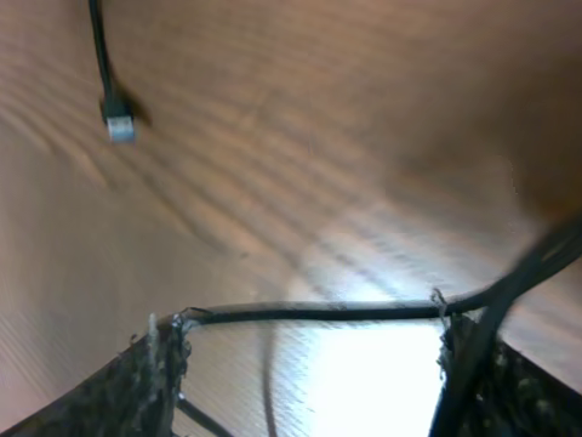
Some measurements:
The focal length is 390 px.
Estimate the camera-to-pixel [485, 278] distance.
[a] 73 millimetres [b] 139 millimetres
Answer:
b
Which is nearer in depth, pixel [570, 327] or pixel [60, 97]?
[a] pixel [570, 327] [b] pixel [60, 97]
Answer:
a
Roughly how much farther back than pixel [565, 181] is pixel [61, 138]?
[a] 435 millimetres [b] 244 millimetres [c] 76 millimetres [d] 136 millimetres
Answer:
d
